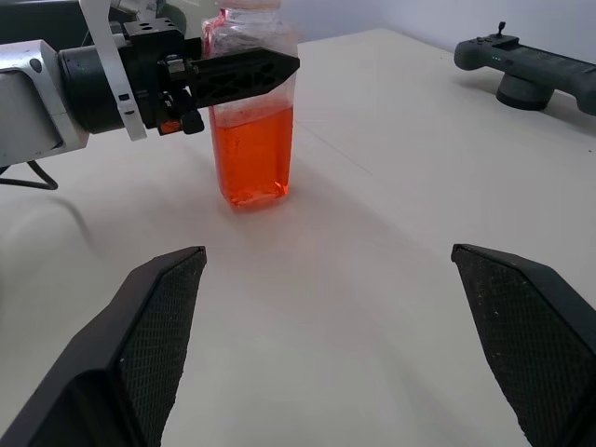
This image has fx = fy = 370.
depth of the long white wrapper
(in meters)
This image doesn't seem to have a long white wrapper in it.

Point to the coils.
I can't tell, because I don't see any coils.

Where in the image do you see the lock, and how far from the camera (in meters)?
I can't find the lock in this picture.

The point at (98, 113) is how far from the point at (214, 233) in meters?
about 0.118 m

